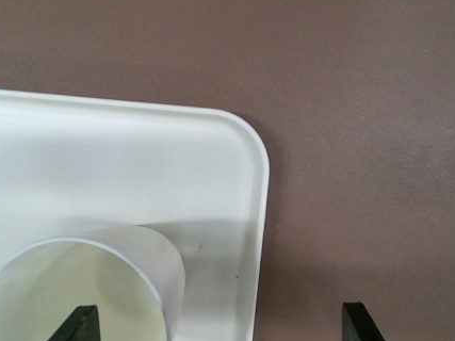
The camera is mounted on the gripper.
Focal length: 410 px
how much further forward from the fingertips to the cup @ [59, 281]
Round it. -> 0.05 m
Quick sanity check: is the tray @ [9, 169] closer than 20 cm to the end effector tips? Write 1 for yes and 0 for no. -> 1
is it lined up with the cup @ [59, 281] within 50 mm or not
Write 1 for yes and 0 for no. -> 0
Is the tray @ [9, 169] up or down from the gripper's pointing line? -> up
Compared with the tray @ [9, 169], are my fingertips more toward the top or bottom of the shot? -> bottom
